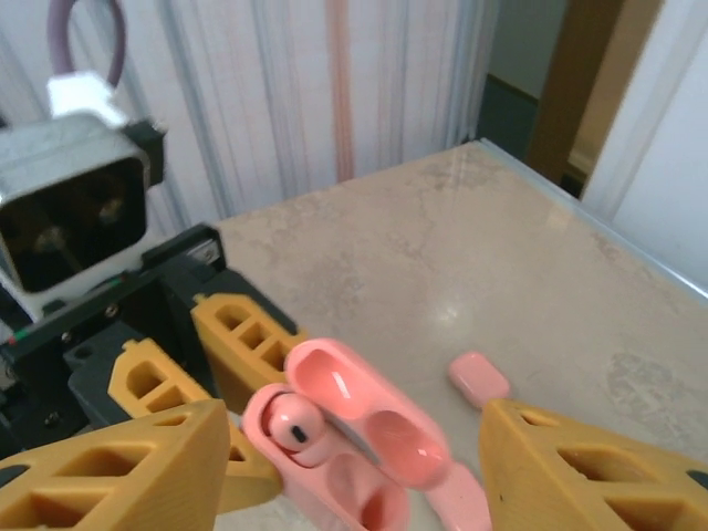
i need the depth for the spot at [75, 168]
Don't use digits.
one hundred thirteen millimetres
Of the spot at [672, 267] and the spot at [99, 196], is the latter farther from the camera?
no
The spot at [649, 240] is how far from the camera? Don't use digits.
six hundred sixty-nine millimetres
